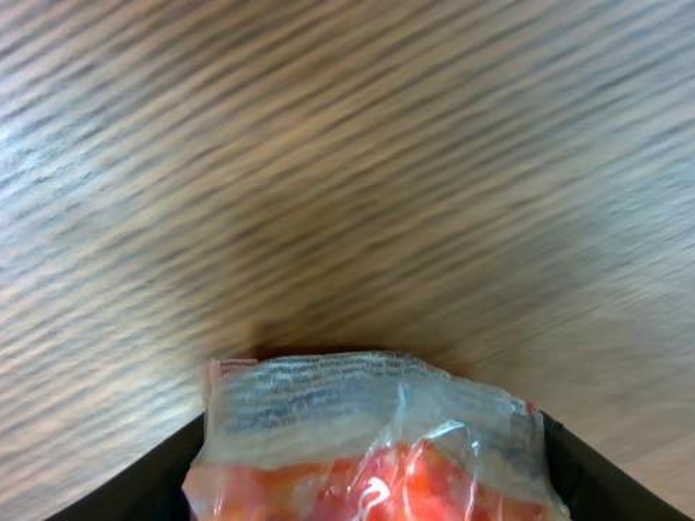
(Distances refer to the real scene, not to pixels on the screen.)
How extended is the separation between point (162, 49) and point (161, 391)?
2.58 inches

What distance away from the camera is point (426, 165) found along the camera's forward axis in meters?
0.084

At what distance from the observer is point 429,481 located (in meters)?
0.074

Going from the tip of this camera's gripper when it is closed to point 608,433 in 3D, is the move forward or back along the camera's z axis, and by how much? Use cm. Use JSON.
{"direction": "forward", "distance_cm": 2.6}

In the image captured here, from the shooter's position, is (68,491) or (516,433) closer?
(516,433)

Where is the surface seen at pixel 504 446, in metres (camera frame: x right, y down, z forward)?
(0.027, 0.032, 0.080)

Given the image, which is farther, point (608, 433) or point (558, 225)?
point (608, 433)

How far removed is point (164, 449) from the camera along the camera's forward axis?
7.5 centimetres

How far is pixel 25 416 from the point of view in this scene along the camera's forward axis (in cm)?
9.8

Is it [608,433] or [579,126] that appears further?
[608,433]

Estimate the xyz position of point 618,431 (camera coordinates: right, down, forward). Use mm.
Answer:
(73, 46, 120)

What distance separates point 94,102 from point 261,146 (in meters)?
0.026

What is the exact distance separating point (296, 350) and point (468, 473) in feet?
0.135

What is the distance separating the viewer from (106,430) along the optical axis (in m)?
0.102

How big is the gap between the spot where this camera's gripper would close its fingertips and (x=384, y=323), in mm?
22

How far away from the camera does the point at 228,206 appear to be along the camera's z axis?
8.4 cm

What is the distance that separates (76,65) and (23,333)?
5.0 centimetres

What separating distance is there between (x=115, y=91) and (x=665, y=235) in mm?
108

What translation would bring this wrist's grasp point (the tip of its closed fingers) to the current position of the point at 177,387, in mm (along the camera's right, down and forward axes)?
(-41, -8, 4)

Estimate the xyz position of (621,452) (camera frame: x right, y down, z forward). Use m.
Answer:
(0.076, 0.053, 0.124)

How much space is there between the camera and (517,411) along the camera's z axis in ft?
0.280

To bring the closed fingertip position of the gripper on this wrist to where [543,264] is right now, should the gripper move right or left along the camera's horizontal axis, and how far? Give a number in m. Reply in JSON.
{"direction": "right", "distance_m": 0.035}

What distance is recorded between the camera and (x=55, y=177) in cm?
7.9

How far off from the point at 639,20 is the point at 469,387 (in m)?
0.071

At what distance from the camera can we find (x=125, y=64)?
0.238 ft
